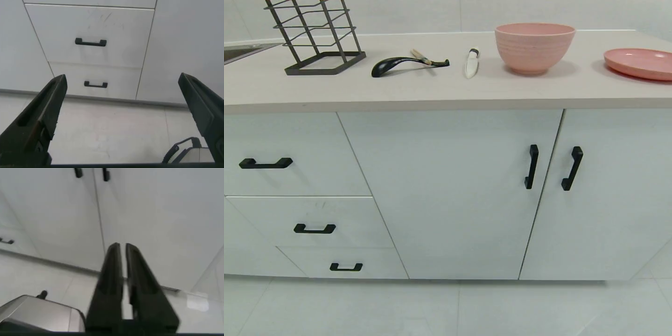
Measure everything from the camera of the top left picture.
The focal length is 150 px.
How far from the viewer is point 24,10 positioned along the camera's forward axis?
1.423 feet

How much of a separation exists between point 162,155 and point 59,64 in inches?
23.36

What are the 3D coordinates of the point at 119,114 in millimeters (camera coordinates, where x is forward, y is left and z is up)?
(795, -38, -161)

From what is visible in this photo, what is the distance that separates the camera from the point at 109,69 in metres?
0.590

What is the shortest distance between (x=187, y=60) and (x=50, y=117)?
0.542 meters

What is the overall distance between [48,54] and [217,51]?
584mm

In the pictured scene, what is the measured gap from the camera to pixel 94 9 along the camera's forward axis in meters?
0.420

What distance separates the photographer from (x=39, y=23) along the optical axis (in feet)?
1.516

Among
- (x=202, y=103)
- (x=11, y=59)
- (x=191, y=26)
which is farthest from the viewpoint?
(x=11, y=59)

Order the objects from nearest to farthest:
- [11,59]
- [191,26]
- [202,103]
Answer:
[202,103], [191,26], [11,59]

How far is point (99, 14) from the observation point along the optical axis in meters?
0.430

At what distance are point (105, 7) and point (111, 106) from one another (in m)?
0.526

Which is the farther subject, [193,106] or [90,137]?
[90,137]

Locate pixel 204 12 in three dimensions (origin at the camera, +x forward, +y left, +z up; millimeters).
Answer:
(405, -248, 190)

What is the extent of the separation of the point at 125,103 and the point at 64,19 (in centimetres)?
53.3

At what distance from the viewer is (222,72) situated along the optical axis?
0.563 m

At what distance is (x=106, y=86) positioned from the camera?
2.136 feet

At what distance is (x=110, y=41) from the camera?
496 millimetres

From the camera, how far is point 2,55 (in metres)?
0.570

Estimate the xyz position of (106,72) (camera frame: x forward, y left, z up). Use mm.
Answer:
(607, 25, 43)

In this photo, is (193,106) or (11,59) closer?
(193,106)

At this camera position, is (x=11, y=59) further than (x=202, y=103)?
Yes

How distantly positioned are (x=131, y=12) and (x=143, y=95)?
388 millimetres
